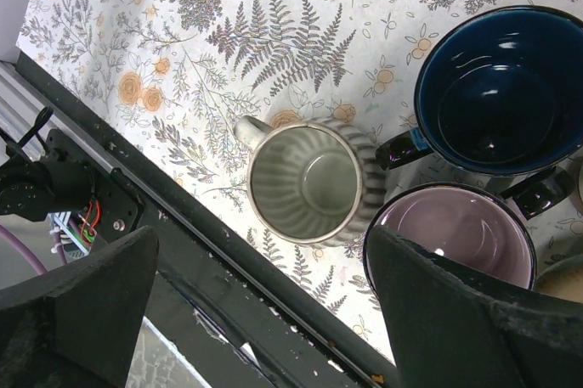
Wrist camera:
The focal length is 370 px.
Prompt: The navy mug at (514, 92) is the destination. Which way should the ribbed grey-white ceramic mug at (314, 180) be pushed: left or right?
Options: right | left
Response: right

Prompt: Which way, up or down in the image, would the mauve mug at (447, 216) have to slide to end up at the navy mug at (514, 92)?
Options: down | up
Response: up

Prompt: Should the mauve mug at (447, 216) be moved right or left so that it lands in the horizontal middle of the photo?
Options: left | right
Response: left

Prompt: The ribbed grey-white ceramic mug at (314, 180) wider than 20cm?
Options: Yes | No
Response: No

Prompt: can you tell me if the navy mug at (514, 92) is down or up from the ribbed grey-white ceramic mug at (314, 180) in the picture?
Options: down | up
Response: up

